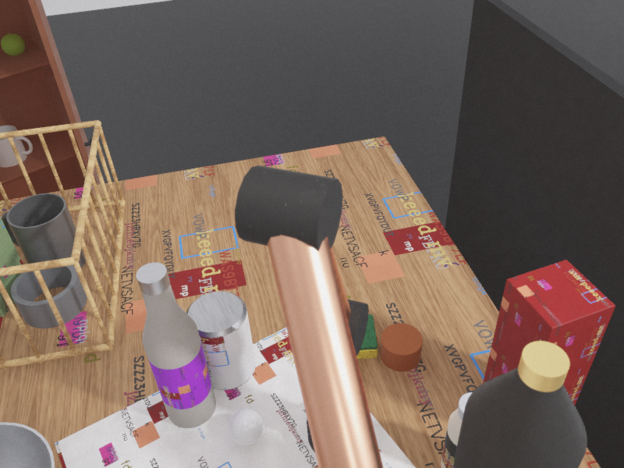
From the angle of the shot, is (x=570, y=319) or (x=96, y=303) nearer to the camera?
(x=570, y=319)

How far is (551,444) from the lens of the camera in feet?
1.34

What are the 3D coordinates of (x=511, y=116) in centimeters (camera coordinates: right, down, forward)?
(34.5, -20.3, 103.6)

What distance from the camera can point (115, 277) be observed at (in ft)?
3.01

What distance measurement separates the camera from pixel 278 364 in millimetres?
788

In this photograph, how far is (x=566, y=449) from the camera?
0.41m

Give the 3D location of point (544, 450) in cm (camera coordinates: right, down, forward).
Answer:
(15.9, 14.8, 40.9)

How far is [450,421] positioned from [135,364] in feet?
1.38

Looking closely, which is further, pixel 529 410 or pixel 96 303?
pixel 96 303

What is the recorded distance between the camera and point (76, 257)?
0.71 m

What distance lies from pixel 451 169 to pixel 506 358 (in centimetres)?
211.1

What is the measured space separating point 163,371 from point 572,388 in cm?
44.1

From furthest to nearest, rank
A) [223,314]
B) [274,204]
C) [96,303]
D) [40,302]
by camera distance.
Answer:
[96,303]
[40,302]
[223,314]
[274,204]

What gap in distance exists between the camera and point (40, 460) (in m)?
0.67

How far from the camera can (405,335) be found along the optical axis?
0.77 m

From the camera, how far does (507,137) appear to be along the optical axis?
1.06 metres

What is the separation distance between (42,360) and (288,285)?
56.8 centimetres

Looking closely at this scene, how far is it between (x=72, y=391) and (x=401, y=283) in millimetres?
476

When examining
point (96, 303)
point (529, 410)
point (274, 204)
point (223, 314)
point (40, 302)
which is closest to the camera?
point (274, 204)

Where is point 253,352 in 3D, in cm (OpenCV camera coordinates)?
(-7.5, 15.0, 76.3)

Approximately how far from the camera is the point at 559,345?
0.58 m

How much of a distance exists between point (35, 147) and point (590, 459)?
1.73 meters
